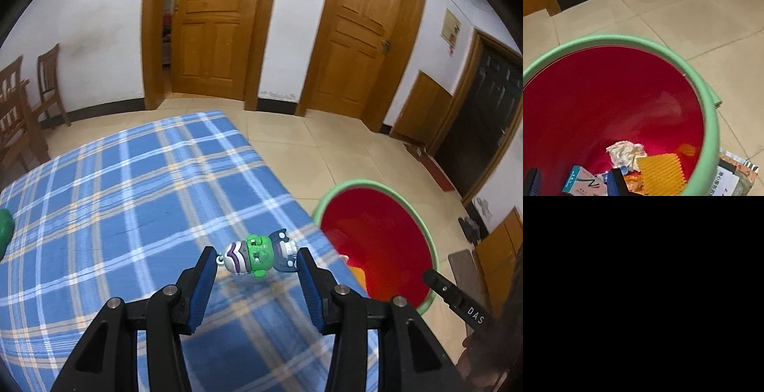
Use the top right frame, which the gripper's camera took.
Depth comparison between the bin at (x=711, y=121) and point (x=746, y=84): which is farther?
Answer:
point (x=746, y=84)
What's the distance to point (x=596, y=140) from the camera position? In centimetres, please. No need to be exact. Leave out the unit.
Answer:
39
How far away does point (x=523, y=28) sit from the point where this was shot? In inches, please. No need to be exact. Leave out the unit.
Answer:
59
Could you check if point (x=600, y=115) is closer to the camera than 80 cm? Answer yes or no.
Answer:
yes
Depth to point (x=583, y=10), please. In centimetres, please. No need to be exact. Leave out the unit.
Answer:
148
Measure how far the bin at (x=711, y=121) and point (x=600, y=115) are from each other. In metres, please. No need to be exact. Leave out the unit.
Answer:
0.22
